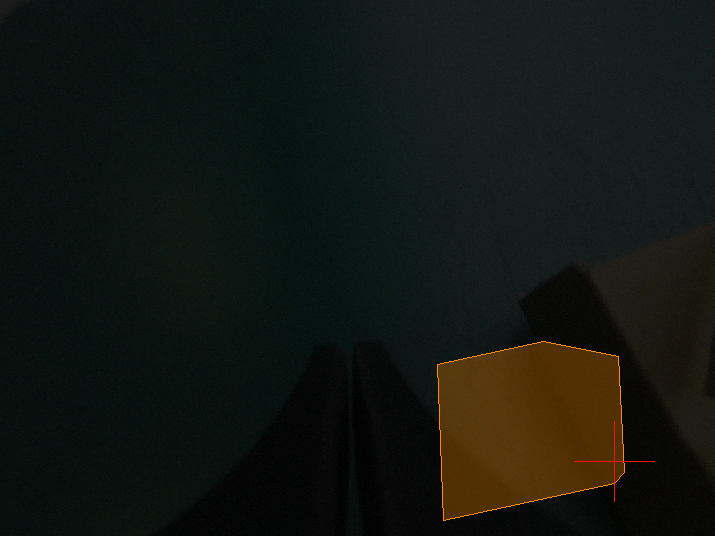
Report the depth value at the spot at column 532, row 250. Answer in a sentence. The image puts the spot at column 532, row 250 at a depth of 12.6 in.
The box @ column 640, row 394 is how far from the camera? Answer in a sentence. The box @ column 640, row 394 appears at a camera distance of 8.5 in.
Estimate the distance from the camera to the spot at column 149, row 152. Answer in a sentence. Along the camera's viewing axis, the spot at column 149, row 152 is 15.4 in out.
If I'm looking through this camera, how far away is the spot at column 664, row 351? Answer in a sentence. The spot at column 664, row 351 lies at roughly 8.3 in from the camera.
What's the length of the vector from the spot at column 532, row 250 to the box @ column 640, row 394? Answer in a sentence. The 3D distance between the spot at column 532, row 250 and the box @ column 640, row 394 comes to 4.7 in.
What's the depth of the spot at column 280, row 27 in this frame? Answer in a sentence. From the lens, the spot at column 280, row 27 is about 16.2 in away.
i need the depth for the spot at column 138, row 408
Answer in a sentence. Looking through the camera, the spot at column 138, row 408 is about 12.9 in away.
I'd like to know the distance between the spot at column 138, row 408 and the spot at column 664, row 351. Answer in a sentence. In the real scene, the spot at column 138, row 408 and the spot at column 664, row 351 are separated by 10.0 in, point to point.
